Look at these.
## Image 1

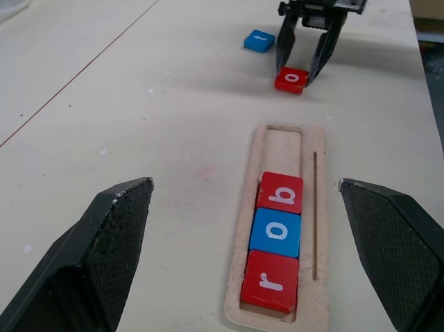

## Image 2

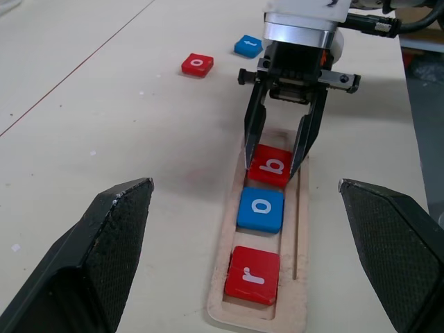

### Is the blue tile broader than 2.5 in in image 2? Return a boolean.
false

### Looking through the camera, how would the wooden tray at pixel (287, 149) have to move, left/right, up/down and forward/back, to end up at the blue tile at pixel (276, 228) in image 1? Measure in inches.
left: 1 in, down: 2 in and back: 2 in

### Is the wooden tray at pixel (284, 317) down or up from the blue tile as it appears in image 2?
down

